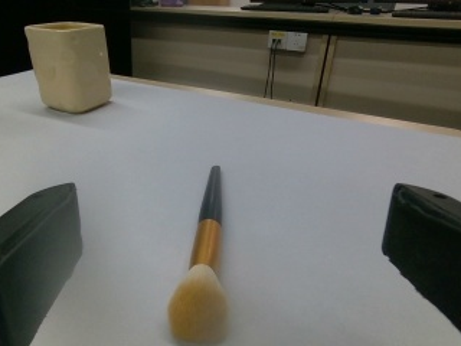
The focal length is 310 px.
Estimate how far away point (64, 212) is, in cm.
7.7
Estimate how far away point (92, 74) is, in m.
0.428
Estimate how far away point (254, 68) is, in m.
1.503
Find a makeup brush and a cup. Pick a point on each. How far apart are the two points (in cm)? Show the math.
Makeup brush: at (198, 309), depth ≈ 14.9 cm
Cup: at (68, 48), depth ≈ 38.7 cm
Difference across the image ≈ 27.4 cm
Depth difference = 38.7 − 14.9 = 23.8 cm
Straight-line distance = √(difference across the image² + depth difference²) = √(27.4² + 23.8²) = 36.3 cm
